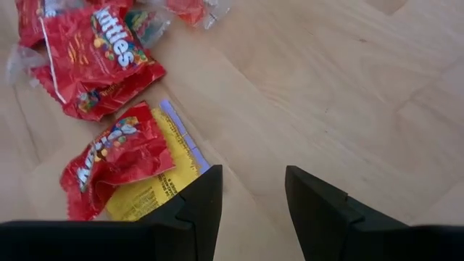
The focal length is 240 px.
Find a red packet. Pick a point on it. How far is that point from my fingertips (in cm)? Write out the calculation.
Where the fingertips would meet: pixel (257, 171), depth ≈ 10.9 cm
Red packet: pixel (126, 156), depth ≈ 13.8 cm
Ahead = object depth − fingertip depth = 13.8 − 10.9 = 2.9 cm
Right of the fingertips ≈ -7.4 cm
Down from the fingertips ≈ -0.4 cm
Total distance = √(ahead² + right² + down²) = √(2.9² + (-7.4)² + (-0.4)²) = 8.0 cm
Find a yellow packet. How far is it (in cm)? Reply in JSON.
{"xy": [138, 198], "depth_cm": 14.3}
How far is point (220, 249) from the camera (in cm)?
13.5
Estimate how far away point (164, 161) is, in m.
0.14
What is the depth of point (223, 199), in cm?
14.3
